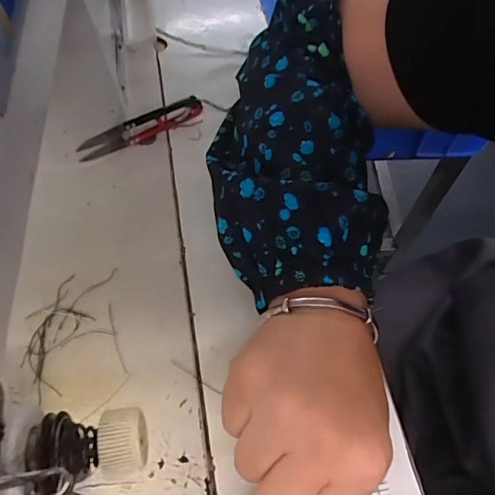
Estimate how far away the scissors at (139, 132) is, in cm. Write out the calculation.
Edge pixels: (77, 152), (201, 102)
Physical size parallel to the image plane ≈ 10.6 cm
Size in the image = √((201 − 77)² + (152 − 102)²) = 134 px
Focal length ≈ 440 px
Depth = focal length × physical size ÷ size in the image = 440 × 10.6 ÷ 134 = 34.8 cm
